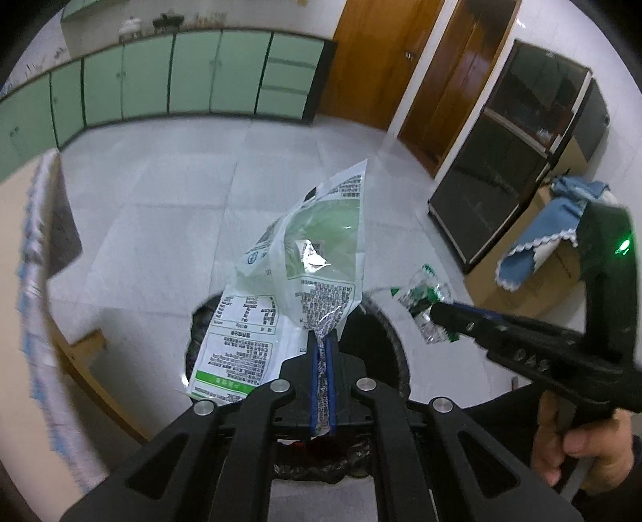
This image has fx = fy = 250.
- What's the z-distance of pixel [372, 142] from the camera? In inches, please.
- About 73.8 inches.
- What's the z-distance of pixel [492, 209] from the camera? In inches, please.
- About 33.7 inches.
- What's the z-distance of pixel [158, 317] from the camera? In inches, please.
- About 22.4 inches.
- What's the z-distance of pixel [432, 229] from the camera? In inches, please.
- About 48.0 inches.
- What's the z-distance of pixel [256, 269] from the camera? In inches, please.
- About 5.5 inches.
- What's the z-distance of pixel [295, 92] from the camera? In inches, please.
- About 56.7 inches.
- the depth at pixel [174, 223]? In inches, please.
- About 30.9 inches.
